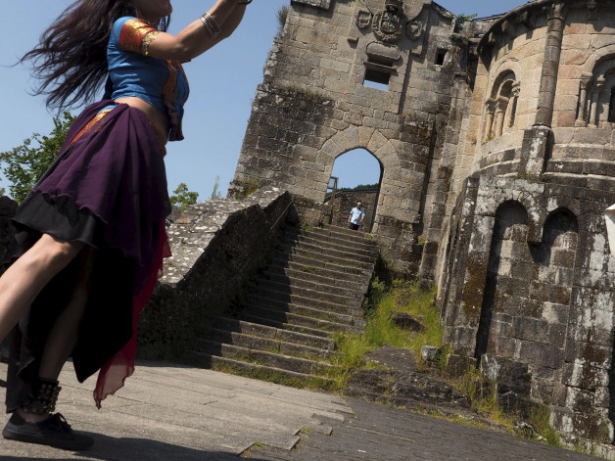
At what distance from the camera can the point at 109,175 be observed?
81.4 inches

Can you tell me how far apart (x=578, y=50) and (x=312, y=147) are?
22.6 feet

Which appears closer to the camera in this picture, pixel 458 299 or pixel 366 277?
pixel 458 299

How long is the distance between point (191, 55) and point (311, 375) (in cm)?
697

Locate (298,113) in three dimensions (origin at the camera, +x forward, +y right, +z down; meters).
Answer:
(16.23, -0.24, -3.09)

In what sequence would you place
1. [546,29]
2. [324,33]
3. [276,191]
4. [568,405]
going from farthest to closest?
[324,33]
[276,191]
[546,29]
[568,405]

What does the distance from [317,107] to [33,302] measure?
1453 centimetres

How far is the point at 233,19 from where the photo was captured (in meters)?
2.25

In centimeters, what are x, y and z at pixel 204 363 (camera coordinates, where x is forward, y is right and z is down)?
(863, -143, 185)

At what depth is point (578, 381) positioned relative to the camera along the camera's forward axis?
28.9ft

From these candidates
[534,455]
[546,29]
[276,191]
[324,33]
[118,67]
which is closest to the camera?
[118,67]

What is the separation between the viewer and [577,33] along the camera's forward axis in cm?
1168

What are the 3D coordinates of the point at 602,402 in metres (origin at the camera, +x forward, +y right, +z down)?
(8.62, 4.21, 2.46)

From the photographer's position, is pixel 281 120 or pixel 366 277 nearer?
pixel 366 277

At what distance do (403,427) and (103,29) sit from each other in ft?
14.3

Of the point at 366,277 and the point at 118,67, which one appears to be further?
the point at 366,277

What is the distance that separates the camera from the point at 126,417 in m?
2.83

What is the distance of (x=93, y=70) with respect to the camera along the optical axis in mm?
2596

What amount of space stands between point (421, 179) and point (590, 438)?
28.9 ft

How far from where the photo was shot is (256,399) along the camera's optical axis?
5.04 meters

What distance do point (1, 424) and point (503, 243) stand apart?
29.1 feet

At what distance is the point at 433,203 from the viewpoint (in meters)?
15.7

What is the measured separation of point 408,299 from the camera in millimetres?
13539
